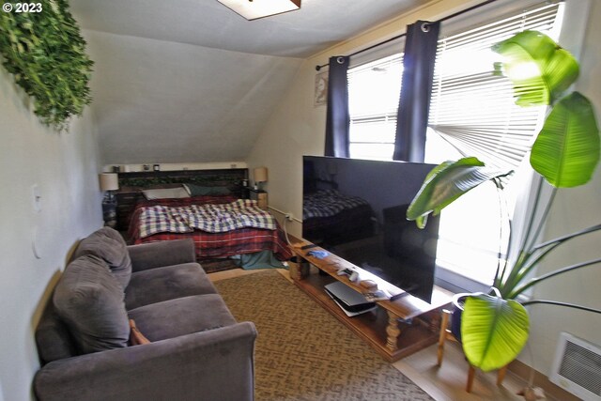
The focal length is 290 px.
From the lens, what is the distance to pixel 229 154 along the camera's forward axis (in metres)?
5.41

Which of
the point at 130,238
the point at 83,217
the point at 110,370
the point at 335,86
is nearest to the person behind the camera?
the point at 110,370

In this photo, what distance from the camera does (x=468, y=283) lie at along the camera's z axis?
2.12 metres

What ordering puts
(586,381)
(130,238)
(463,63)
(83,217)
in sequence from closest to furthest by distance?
(586,381)
(463,63)
(83,217)
(130,238)

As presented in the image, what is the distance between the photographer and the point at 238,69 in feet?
11.8

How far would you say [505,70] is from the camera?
4.74ft

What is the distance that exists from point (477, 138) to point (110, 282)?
2397mm

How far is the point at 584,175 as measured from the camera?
1.20 metres

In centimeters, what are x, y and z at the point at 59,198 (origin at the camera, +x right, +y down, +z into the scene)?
(-144, -1, 174)

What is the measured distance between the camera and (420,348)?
2.06 m

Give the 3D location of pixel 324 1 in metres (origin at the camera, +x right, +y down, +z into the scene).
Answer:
(0.17, -1.45, 2.13)

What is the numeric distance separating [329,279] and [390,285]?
0.86m

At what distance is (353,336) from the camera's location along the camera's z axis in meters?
2.21

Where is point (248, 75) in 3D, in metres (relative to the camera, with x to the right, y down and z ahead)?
(-0.67, -1.60, 3.74)

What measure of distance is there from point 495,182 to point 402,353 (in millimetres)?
1253

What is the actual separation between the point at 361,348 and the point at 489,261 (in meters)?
1.09

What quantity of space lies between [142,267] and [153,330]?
36.2 inches

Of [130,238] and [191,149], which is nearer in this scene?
[130,238]

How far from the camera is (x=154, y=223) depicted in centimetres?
329

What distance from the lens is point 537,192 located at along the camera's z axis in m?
1.61

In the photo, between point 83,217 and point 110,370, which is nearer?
point 110,370

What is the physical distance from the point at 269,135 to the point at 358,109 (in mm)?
2085

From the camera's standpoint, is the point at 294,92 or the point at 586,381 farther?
the point at 294,92
